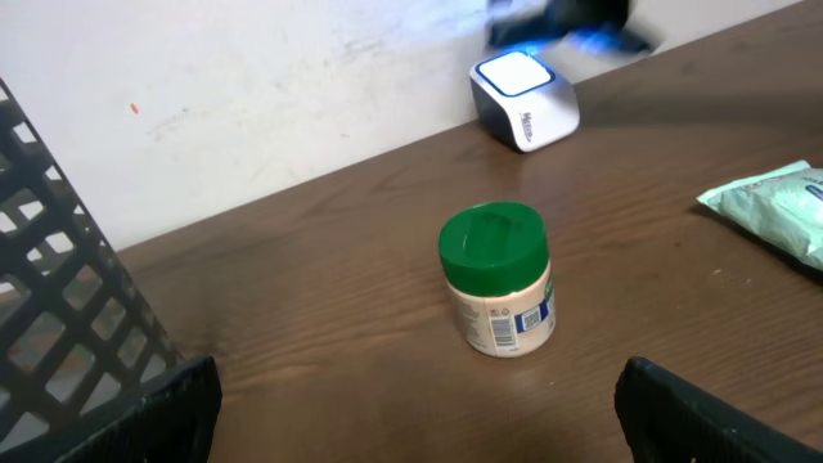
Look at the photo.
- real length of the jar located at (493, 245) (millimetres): 101
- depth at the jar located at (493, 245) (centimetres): 24.7
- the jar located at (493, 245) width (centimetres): 6.1
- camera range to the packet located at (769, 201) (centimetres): 27.8
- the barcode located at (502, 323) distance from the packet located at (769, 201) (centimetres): 20.2
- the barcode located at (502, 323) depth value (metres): 0.256
